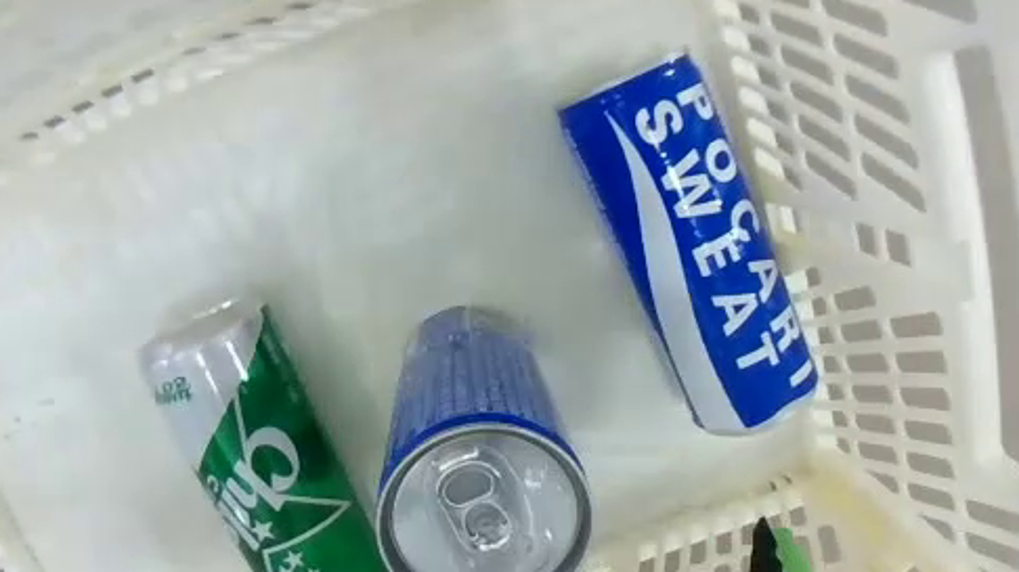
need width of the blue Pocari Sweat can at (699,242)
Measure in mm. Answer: About 48 mm
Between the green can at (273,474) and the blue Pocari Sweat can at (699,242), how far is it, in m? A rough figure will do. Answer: About 0.17 m
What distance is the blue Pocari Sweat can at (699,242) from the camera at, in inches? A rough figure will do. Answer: About 9 in
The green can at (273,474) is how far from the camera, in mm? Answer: About 259 mm
